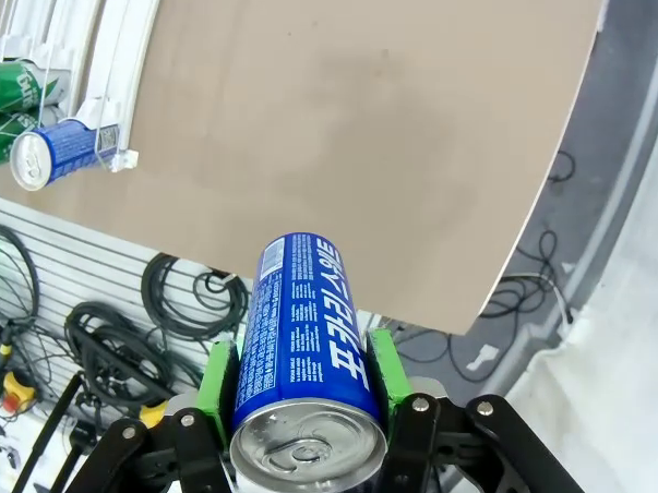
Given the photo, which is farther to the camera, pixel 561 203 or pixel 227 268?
pixel 561 203

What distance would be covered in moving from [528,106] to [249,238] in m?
0.36

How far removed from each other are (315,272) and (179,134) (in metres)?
0.31

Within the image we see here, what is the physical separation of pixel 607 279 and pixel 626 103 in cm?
75.6

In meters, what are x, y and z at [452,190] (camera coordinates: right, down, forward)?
(0.139, -0.064, 0.429)

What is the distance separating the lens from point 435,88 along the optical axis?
38.6 cm

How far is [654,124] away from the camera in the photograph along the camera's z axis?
1.24 m

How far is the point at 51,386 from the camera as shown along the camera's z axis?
0.73 meters

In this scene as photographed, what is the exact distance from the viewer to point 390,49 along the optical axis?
0.37m

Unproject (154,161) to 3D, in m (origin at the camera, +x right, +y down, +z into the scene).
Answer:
(-0.197, -0.095, 0.410)

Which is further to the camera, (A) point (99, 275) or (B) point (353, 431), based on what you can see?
(A) point (99, 275)

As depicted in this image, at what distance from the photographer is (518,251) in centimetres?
148.4

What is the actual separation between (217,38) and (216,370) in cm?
36.0

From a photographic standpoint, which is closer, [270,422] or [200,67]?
[270,422]

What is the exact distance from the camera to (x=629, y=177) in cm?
133.3

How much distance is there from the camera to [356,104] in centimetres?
39.2

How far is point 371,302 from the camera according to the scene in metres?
0.48

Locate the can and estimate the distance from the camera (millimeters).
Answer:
(303, 317), 139 millimeters
